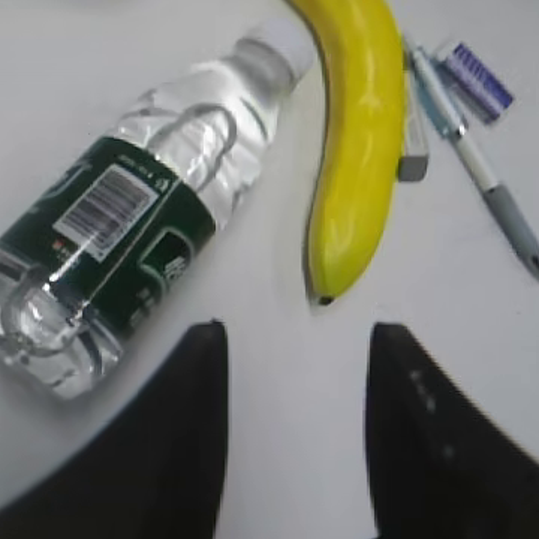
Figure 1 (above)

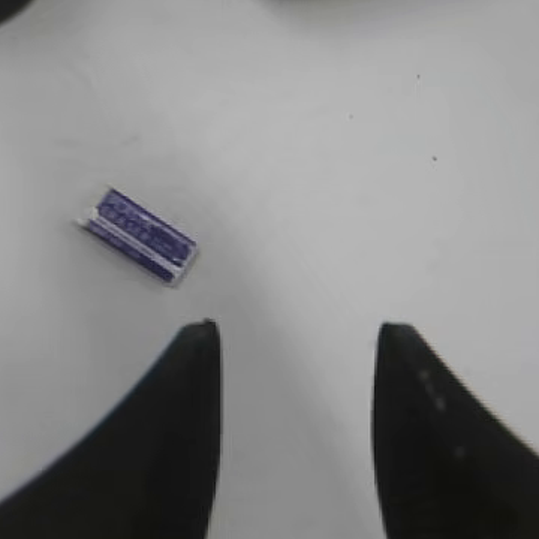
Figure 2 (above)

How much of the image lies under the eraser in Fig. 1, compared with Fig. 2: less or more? more
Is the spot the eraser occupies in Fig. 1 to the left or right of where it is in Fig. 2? right
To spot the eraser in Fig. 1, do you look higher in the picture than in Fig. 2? yes
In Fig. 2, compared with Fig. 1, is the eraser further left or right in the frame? left
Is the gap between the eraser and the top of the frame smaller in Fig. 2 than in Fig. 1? no
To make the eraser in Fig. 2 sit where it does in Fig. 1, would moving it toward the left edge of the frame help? no
